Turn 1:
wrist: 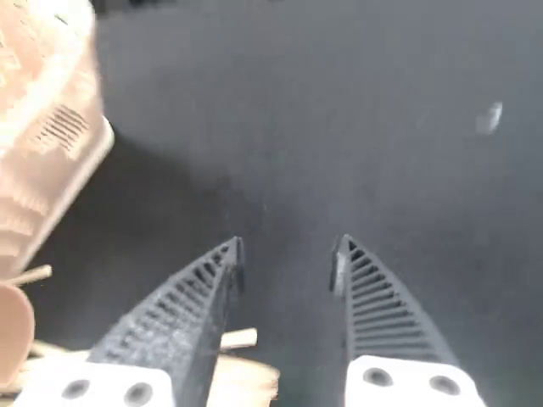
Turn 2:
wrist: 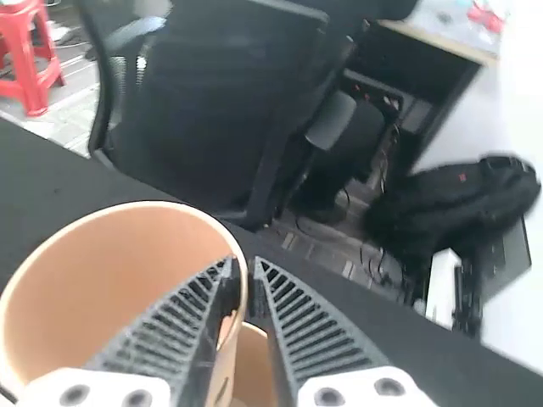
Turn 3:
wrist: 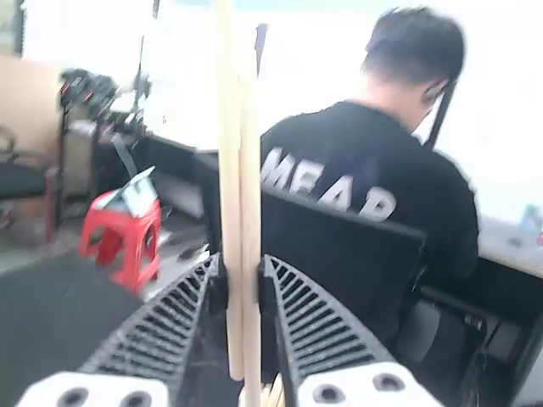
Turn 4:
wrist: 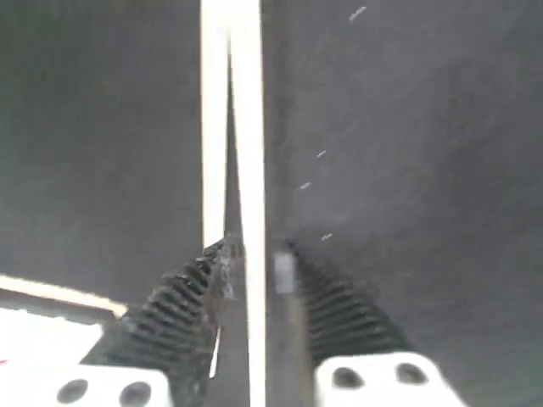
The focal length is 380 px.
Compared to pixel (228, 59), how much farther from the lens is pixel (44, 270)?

About 3.6 centimeters

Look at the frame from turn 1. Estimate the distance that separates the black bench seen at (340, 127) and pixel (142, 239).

About 15.4 centimeters

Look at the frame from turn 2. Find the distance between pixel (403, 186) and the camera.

About 125.9 centimeters

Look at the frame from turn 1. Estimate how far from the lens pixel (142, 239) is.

About 25.4 centimeters

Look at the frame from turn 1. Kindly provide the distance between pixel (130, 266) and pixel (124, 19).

About 21.3 centimeters

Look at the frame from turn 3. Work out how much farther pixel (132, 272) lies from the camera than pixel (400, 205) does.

About 95.9 centimeters

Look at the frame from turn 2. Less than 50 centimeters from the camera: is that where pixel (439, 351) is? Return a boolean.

True

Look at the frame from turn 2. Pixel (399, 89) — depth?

About 125.8 centimeters

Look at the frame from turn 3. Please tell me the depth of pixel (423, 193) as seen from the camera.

About 64.6 centimeters

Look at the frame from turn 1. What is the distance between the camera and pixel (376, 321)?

About 9.5 centimeters

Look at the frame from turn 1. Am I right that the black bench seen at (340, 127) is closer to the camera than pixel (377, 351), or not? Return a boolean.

False

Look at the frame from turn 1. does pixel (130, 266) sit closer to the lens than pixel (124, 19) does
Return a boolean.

True

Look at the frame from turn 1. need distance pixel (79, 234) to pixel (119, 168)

About 5.2 centimeters

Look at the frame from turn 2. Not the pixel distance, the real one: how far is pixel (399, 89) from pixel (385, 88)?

About 5.3 centimeters

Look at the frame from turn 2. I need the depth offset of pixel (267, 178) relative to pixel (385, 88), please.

About -52.4 centimeters

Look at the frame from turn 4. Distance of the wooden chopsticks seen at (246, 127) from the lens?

About 12.7 centimeters

